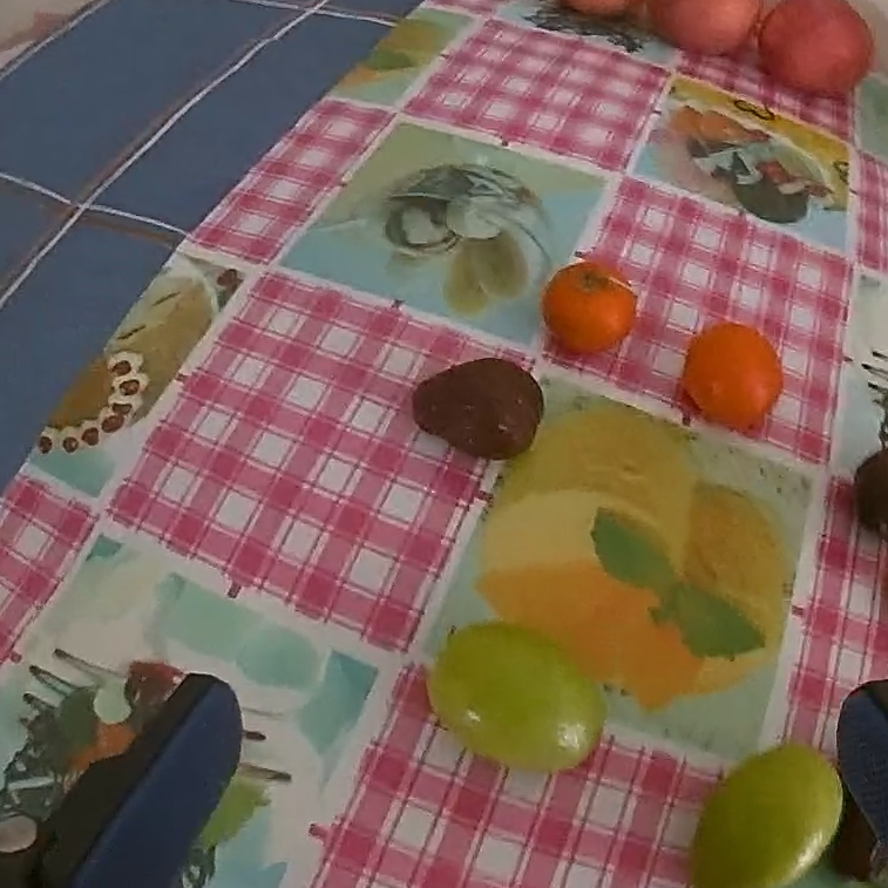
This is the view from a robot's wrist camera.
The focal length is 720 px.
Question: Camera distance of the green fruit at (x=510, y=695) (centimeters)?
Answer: Close to 18.6 cm.

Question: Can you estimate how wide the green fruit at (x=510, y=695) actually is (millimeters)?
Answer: Somewhere near 50 mm.

